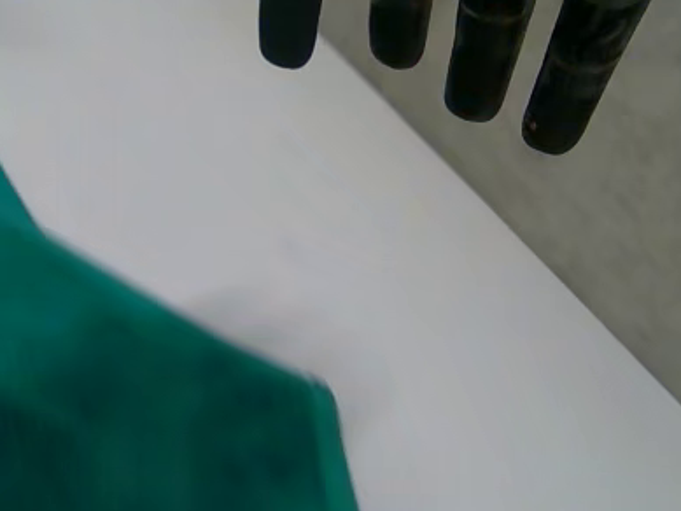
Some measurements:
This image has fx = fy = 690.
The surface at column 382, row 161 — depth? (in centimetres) That's 58.6 centimetres.
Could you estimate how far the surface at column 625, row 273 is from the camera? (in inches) I'd say 25.5 inches.
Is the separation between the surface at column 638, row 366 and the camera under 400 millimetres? No.
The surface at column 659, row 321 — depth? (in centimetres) 64.1 centimetres, roughly.
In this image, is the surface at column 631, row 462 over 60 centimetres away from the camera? No.
